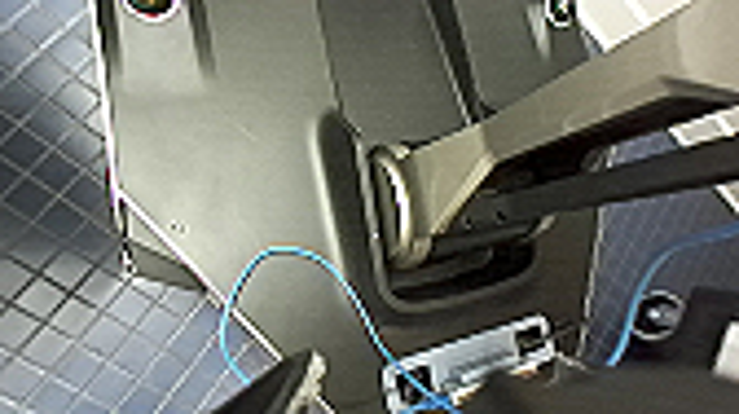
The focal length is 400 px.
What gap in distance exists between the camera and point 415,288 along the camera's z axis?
44.6 cm

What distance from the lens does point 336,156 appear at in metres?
0.404

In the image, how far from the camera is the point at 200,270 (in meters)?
0.356

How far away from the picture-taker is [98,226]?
60.7cm

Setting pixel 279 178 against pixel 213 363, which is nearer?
pixel 279 178

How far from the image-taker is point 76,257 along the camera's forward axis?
1.950ft

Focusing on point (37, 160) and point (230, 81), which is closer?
point (230, 81)

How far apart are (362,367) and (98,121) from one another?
55.5cm

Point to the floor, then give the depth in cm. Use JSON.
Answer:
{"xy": [54, 310], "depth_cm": 58.0}

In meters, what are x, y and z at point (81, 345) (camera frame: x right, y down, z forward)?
(-0.425, 0.192, 0.590)

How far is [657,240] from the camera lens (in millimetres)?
1067

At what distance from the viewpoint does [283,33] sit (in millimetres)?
430

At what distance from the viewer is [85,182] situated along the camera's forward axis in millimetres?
604

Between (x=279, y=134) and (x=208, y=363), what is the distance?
0.443 meters

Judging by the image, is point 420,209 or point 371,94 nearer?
point 420,209

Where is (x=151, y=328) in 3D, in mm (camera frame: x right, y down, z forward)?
(-337, 175, 625)

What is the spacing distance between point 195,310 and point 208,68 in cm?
41.4

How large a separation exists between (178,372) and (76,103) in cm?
45.0
